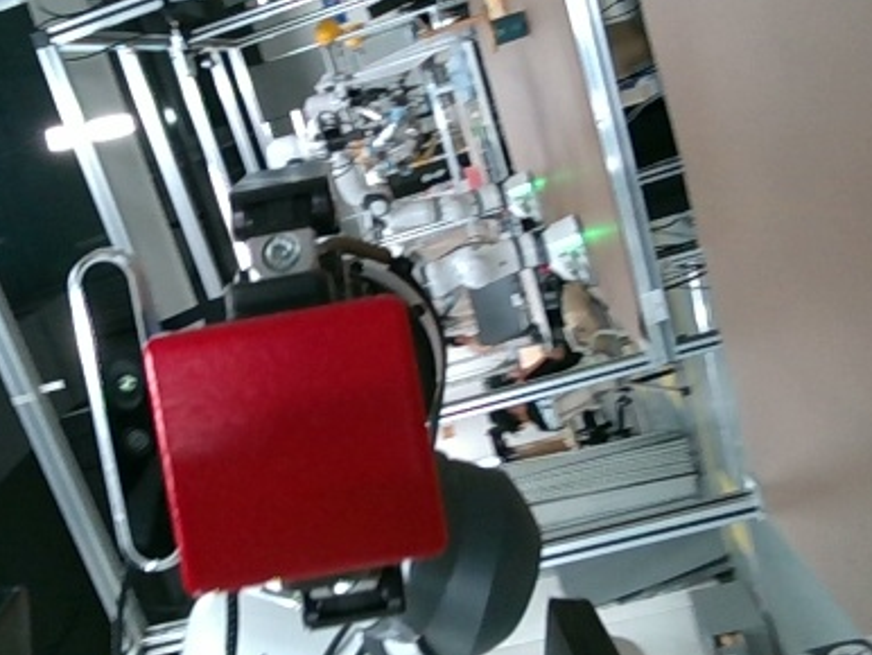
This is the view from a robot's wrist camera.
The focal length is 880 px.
**Self-check: in my camera frame, up or down to aim at the red block located at (x=292, y=432)?**
up

